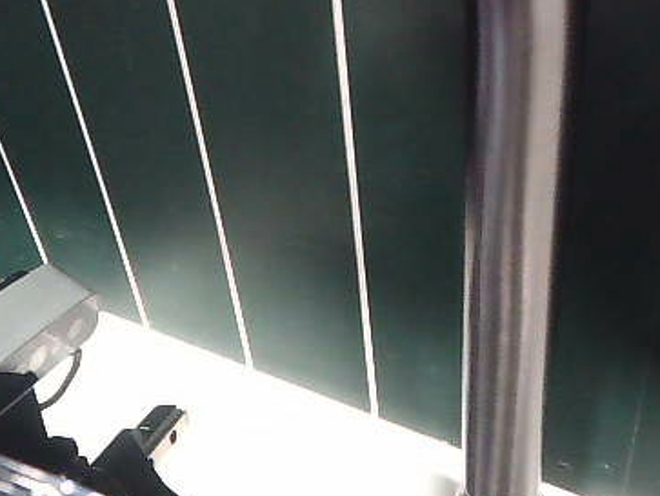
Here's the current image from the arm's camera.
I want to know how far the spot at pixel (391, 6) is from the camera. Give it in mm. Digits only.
282
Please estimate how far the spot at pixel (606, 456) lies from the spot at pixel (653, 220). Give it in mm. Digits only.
114
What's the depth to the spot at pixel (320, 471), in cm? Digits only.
44.3
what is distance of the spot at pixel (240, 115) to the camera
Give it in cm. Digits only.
34.4
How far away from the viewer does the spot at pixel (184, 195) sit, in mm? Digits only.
393
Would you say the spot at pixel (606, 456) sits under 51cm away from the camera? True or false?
True.
